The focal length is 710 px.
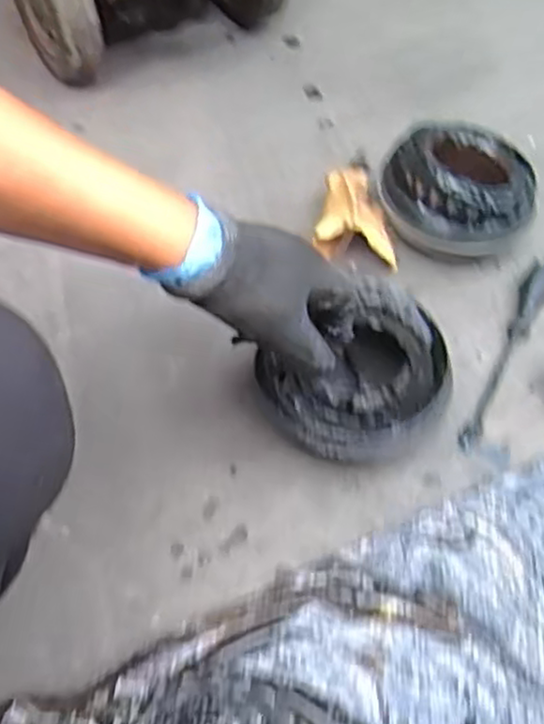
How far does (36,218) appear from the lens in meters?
0.37

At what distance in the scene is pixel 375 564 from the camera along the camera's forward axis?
1.846 feet

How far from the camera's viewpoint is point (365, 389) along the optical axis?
0.61 meters

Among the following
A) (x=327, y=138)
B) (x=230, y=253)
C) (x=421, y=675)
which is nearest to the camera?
(x=230, y=253)

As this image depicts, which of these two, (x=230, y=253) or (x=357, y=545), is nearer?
(x=230, y=253)

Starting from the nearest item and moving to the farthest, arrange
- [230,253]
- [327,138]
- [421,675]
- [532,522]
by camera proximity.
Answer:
[230,253] < [421,675] < [532,522] < [327,138]

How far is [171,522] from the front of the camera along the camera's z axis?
1.913 feet

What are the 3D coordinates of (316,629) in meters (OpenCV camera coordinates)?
(0.034, 0.196, 0.539)

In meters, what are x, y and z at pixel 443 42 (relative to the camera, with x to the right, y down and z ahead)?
(0.235, -0.439, 0.929)

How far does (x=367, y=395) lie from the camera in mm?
610

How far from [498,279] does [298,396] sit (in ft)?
0.84

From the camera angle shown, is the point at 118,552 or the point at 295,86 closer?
the point at 118,552

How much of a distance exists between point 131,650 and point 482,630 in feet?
0.85

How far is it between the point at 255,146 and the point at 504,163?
0.29 m

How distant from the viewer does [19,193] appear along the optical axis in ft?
1.16

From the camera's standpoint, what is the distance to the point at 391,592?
0.55 meters

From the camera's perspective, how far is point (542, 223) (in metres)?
0.75

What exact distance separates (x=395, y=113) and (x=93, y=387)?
0.54 m

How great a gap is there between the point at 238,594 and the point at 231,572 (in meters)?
0.02

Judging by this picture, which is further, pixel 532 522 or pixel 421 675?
pixel 532 522

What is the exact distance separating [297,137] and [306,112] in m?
0.04

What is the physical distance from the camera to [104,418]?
0.62 metres

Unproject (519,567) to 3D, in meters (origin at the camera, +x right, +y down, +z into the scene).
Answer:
(0.197, 0.163, 0.567)
